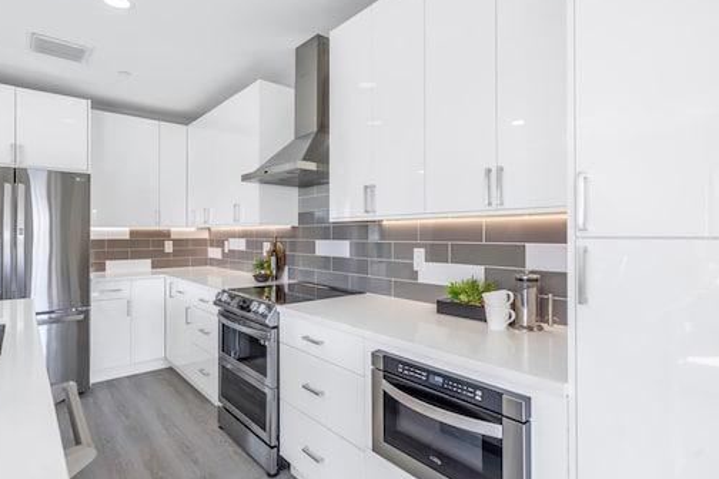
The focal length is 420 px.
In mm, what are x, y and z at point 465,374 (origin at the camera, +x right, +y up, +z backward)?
(337, -426, -1311)

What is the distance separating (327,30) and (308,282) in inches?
66.8

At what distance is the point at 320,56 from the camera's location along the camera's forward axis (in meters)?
2.42

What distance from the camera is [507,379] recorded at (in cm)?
121

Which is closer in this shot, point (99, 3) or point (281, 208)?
point (99, 3)

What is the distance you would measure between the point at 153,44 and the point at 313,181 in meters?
1.31

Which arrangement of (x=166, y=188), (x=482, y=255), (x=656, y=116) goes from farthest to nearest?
(x=166, y=188)
(x=482, y=255)
(x=656, y=116)

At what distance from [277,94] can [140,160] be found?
5.45ft

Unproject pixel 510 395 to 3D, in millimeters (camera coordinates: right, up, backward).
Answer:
(431, -447, -1183)

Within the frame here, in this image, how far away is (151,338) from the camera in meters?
3.77

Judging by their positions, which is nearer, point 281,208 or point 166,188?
point 281,208

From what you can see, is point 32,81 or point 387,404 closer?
point 387,404

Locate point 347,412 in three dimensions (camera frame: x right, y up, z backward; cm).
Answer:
(-5, -72, -174)

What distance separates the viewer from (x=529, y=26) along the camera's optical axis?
1430 mm

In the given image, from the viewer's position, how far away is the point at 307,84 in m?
2.48

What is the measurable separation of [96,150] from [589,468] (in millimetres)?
4073

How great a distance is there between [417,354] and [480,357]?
0.80ft

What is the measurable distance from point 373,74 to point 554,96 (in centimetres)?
95

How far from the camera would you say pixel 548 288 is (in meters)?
1.74

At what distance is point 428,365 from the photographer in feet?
4.64

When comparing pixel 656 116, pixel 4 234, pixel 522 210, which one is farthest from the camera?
pixel 4 234

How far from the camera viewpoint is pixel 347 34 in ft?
7.13

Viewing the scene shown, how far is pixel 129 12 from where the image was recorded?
2275 mm
